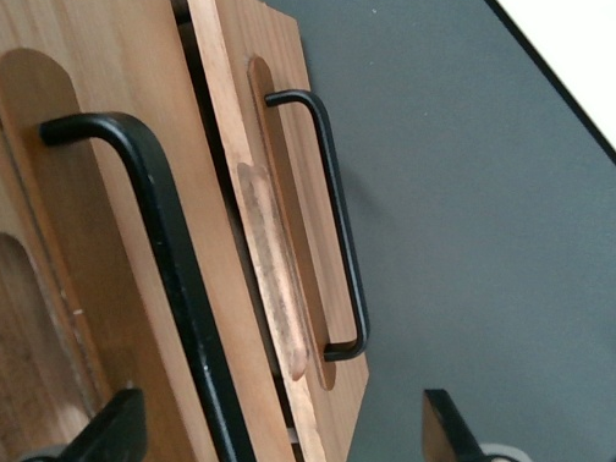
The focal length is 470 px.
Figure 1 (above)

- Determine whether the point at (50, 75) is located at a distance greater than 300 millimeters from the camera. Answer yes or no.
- No
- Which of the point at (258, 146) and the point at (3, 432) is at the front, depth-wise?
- The point at (3, 432)
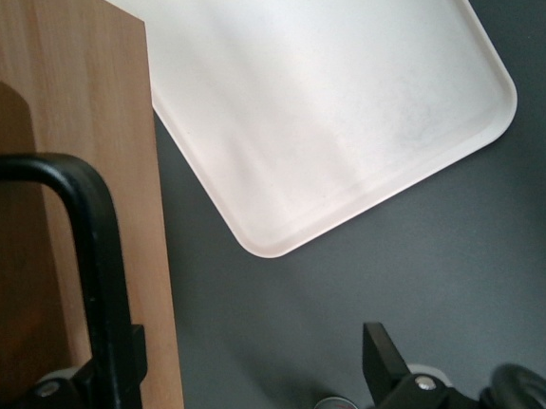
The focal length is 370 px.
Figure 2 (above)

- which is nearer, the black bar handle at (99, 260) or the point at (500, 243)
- The black bar handle at (99, 260)
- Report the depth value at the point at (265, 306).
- 378 millimeters
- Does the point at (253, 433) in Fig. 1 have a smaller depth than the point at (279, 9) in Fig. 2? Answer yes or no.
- Yes
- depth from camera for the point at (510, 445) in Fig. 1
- 432 millimeters
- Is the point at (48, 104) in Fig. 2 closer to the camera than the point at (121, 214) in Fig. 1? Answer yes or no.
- Yes
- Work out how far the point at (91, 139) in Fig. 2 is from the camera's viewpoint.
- 157 millimeters
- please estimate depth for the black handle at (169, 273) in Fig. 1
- 135 millimeters
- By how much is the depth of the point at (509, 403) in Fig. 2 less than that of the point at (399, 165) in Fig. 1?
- 299 millimeters
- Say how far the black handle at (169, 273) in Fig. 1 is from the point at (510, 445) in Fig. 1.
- 419 millimeters
